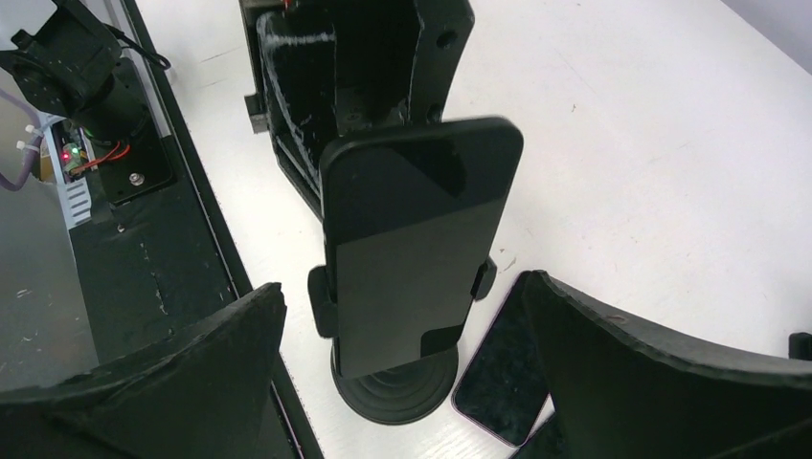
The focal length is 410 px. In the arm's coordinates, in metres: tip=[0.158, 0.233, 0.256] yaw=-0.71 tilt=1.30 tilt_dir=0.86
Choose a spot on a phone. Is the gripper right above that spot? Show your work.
Phone: pixel (416, 179)
Spot straight below the gripper: (403, 307)
Gap right in the picture ≈ 0.004 m
Gap up in the picture ≈ 0.027 m
Picture right, in the arm's axes = (cos(yaw), sin(yaw)) = (cos(-0.71), sin(-0.71)) = (0.758, -0.652)
Picture up, in the arm's axes = (-sin(yaw), cos(yaw)) = (0.652, 0.758)
Move = gap right × picture right + gap up × picture up = 0.004 × (0.758, -0.652) + 0.027 × (0.652, 0.758) = (0.021, 0.018) m
Goal = tip + move = (0.158, 0.233) + (0.021, 0.018) = (0.179, 0.251) m
Length of the move = √(0.021² + 0.018²) = 0.028 m
Lined up (within 0.02 m)? 0.028 ≥ 0.02, so no
